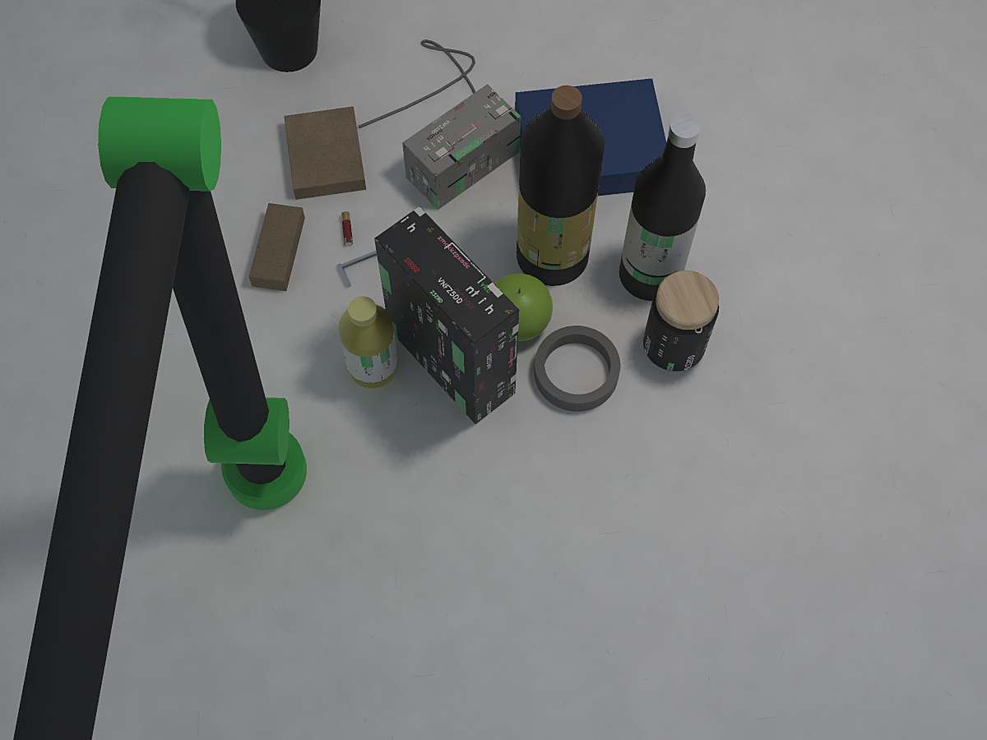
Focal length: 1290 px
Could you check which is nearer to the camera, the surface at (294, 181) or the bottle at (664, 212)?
the bottle at (664, 212)

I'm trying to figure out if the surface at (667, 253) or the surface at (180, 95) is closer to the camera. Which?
the surface at (667, 253)

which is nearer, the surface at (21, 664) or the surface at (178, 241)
the surface at (178, 241)

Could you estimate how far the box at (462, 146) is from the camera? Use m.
1.53 meters

